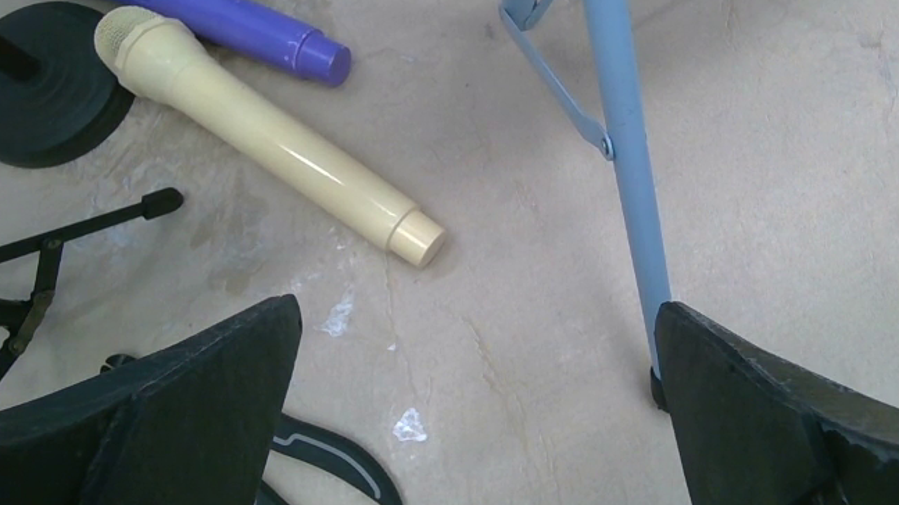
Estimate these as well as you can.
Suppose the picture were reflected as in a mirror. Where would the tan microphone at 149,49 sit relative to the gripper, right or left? right
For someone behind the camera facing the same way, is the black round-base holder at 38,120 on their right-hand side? no
